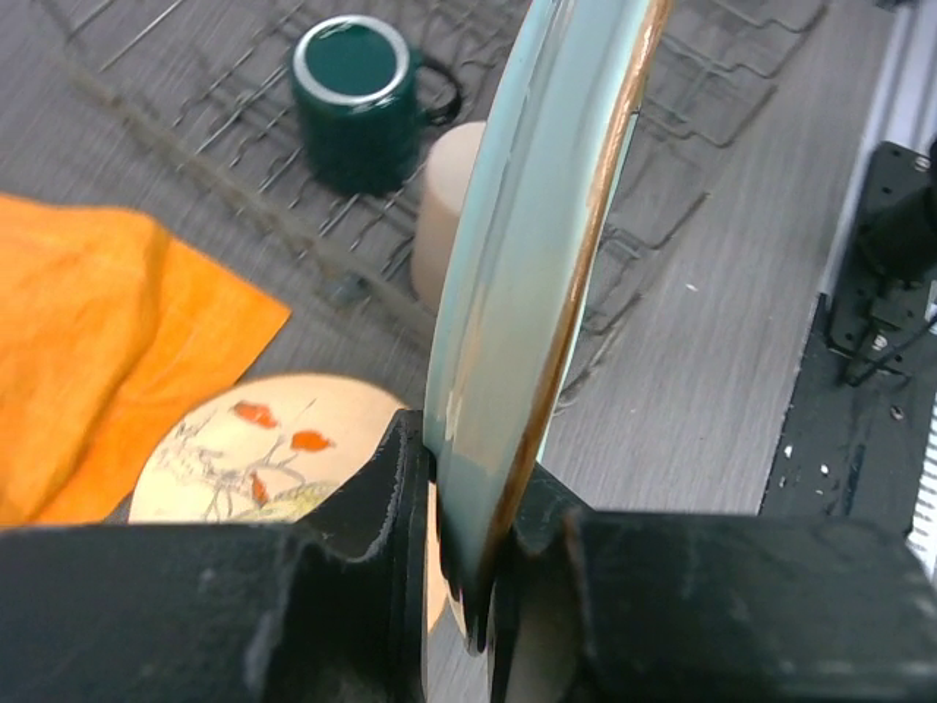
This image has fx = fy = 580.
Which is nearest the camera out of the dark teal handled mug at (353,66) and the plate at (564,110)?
Closer: the plate

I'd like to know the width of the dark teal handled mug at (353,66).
Somewhere near 10.6 centimeters.

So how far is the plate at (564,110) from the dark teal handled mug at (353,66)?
That's roughly 33.9 centimeters.

